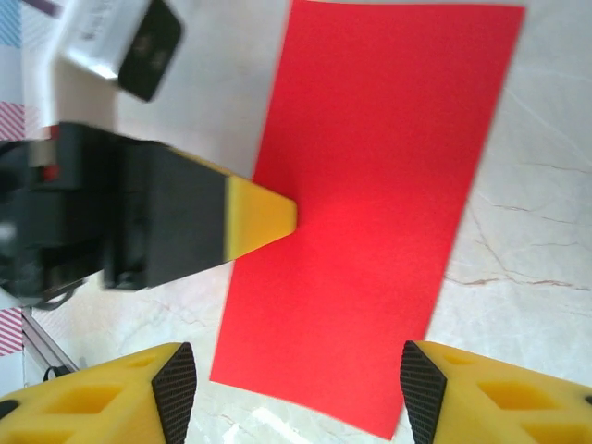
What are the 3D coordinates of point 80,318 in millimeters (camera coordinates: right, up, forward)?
(-267, -120, 454)

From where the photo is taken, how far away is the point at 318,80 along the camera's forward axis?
0.190 meters

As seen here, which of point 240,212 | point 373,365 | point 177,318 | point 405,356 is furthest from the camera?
point 177,318

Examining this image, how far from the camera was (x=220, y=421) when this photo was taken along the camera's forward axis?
0.269 meters

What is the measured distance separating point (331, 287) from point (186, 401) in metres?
0.116

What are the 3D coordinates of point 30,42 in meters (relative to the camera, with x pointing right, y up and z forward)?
(-0.374, 0.260, 0.517)

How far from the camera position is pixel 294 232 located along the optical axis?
0.682 feet

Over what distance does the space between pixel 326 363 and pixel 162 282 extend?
4.04 inches

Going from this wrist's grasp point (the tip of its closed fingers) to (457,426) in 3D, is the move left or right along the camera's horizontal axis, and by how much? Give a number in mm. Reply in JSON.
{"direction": "right", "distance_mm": 28}

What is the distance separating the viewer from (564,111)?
12.4 centimetres

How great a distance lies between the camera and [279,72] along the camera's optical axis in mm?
207

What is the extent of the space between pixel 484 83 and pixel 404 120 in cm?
3.4

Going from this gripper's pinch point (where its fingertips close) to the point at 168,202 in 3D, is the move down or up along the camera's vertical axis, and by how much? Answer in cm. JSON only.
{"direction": "up", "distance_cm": 4.4}

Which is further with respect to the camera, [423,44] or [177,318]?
[177,318]

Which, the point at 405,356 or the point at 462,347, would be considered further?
the point at 462,347

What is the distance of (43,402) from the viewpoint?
0.204 feet

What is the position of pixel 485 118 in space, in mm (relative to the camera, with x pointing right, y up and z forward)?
(75, 40, 140)

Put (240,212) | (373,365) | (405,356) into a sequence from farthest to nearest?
(373,365) → (240,212) → (405,356)

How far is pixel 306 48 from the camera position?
194 millimetres

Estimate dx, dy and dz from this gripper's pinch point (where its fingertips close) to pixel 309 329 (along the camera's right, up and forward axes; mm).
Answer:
(9, -25, 113)

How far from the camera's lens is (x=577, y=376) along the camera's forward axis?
0.414 feet

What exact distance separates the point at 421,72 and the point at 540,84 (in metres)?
0.045

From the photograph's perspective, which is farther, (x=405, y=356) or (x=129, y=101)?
(x=129, y=101)

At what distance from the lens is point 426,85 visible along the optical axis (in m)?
0.154

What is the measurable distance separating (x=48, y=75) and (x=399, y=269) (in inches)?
6.60

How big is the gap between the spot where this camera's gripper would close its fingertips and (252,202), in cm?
7.7
